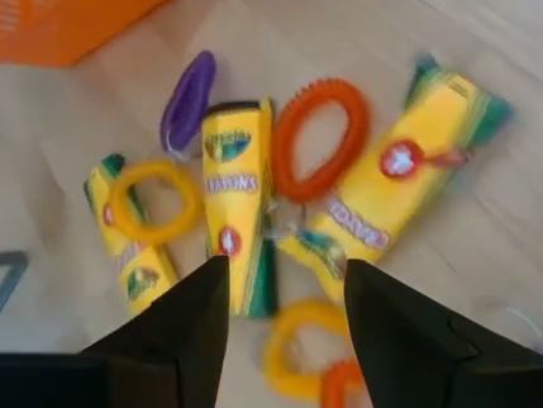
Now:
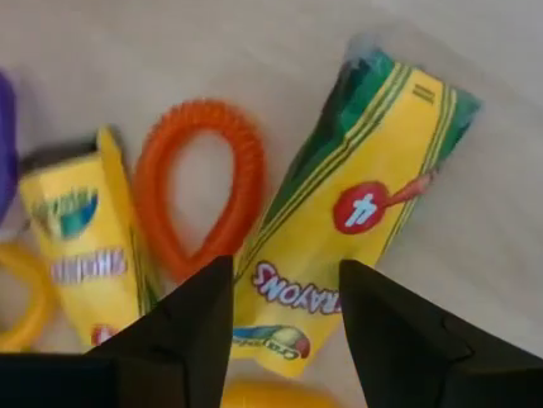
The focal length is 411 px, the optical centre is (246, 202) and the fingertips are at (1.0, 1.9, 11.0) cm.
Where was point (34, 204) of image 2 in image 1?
[209, 134]
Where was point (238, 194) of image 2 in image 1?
[342, 149]
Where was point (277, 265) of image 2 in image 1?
[342, 193]
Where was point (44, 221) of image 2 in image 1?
[212, 147]
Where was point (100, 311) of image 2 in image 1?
[230, 216]
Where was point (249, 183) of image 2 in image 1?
[352, 142]
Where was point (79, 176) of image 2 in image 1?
[242, 122]
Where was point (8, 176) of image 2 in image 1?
[196, 119]
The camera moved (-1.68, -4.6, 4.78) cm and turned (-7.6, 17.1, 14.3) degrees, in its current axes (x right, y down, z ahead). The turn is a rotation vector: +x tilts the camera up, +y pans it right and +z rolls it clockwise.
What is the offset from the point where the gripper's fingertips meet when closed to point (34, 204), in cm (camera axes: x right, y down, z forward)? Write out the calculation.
Match in image 1: (209, 134)
Lens distortion: small
Without the rotation = (209, 134) rotated by (7.6, -17.1, -14.3) degrees = (50, 98)
Disparity in y = 98 - 204 = -106 px
Pixels from centre = 98 - 202 = -104 px
Depth = (focal length · move down - pixels from centre · move ahead) / disparity = (411 · (-4.6) - (-104) · 4.78) / (-106) = (-1890.6 - (-497.12)) / (-106) = -1393.48 / (-106) = 13.1 cm
Right of the camera = (x - centre x) · depth / focal length = (34 - 246) · 13.1 / 411 = -6.8 cm
Down from the camera = (y - centre y) · depth / focal length = (204 - 202) · 13.1 / 411 = 0.1 cm
Offset = (right, down, depth) - fingertips = (-6.8, 0.1, 13.1) - (1.0, 1.9, 11.0) = (-7.8, -1.8, 2.1) cm
Would closing now pinch that exact spot? no
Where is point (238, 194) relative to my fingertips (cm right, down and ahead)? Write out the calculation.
Match in image 1: (342, 149)
Lens distortion: small
Without the rotation = (342, 149) rotated by (7.6, -17.1, -14.3) degrees = (197, 87)
Disparity in y = 87 - 194 = -107 px
Pixels from centre = 87 - 202 = -115 px
Depth = (focal length · move down - pixels from centre · move ahead) / disparity = (411 · (-4.6) - (-115) · 4.78) / (-107) = (-1890.6 - (-549.7)) / (-107) = -1340.9 / (-107) = 12.5 cm
Right of the camera = (x - centre x) · depth / focal length = (238 - 246) · 12.5 / 411 = -0.2 cm
Down from the camera = (y - centre y) · depth / focal length = (194 - 202) · 12.5 / 411 = -0.2 cm
Offset = (right, down, depth) - fingertips = (-0.2, -0.2, 12.5) - (1.0, 1.9, 11.0) = (-1.2, -2.1, 1.5) cm
Would closing now pinch that exact spot? no
